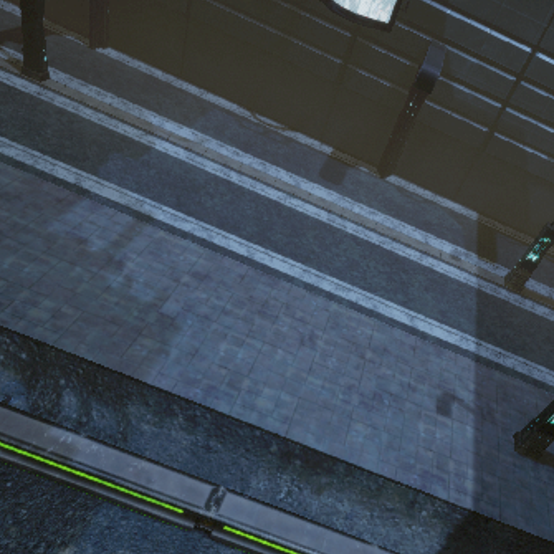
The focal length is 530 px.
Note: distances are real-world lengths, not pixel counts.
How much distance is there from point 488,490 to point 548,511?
1.52 meters

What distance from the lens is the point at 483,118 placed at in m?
20.2

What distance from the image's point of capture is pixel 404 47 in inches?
784

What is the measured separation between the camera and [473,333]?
15324 mm

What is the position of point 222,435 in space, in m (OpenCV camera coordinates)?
(-1.12, 3.35, 10.84)

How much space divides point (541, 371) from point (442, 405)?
4386mm

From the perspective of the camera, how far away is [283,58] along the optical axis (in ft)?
70.5

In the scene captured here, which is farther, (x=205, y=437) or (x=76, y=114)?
(x=76, y=114)

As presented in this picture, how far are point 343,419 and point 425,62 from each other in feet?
37.4

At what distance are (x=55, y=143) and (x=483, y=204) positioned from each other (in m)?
15.7

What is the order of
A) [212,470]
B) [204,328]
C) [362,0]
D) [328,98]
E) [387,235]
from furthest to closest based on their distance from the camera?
1. [328,98]
2. [362,0]
3. [387,235]
4. [204,328]
5. [212,470]

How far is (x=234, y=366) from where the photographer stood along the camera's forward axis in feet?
39.0

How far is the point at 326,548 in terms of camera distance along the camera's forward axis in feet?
30.4

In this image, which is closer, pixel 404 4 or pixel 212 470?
pixel 212 470

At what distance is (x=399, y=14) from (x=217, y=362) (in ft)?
47.0

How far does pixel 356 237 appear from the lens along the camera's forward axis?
58.2 ft

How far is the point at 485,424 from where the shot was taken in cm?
1241

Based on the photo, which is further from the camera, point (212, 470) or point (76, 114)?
point (76, 114)

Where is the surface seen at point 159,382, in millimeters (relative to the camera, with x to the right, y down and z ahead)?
(-2368, 2242, 11022)

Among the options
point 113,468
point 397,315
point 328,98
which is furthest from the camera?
point 328,98

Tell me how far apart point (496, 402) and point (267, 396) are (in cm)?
634

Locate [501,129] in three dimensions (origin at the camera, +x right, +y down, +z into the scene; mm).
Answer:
(8510, -5389, 20155)

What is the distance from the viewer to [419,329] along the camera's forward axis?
14.7m
